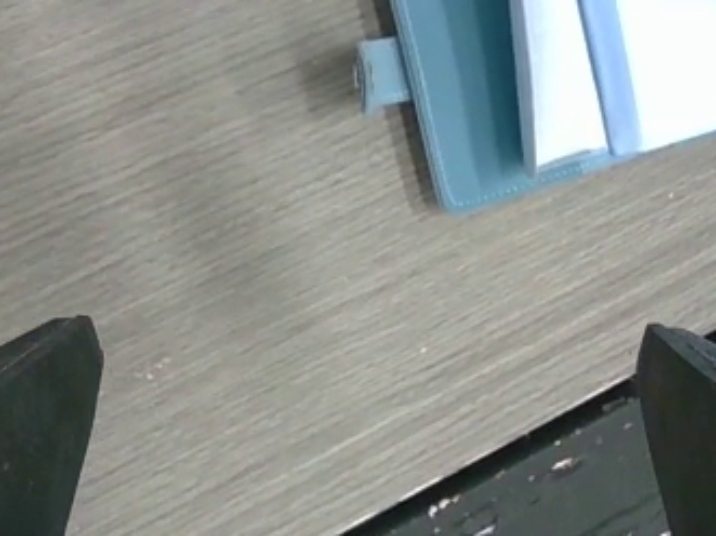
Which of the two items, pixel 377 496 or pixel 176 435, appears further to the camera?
pixel 377 496

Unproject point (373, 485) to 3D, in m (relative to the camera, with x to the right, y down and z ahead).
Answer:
(0.006, 0.077, 0.337)

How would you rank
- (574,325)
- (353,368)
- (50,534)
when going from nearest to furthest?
(50,534) → (353,368) → (574,325)

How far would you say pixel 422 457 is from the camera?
0.341m

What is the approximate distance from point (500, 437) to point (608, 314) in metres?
0.063

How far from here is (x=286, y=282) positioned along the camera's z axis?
1.054ft

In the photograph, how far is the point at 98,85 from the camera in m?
0.298

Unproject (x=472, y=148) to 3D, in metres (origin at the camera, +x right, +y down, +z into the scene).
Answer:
(0.040, -0.041, 0.319)

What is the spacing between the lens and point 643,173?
0.354 meters

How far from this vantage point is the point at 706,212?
0.364 meters

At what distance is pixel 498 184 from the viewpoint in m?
0.325

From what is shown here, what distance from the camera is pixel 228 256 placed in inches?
12.40

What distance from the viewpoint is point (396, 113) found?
1.069 feet

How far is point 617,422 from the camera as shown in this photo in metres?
0.361

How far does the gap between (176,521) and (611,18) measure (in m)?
0.232

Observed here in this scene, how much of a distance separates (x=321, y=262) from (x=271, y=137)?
0.046m

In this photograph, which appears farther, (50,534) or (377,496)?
(377,496)

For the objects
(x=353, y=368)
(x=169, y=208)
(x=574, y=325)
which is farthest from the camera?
(x=574, y=325)

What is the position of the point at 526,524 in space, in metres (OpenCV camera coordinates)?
(0.064, 0.096, 0.355)

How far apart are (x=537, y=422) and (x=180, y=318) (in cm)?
13.8

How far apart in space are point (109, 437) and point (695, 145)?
0.242 metres

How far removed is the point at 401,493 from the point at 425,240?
0.092 meters

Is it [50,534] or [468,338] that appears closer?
[50,534]
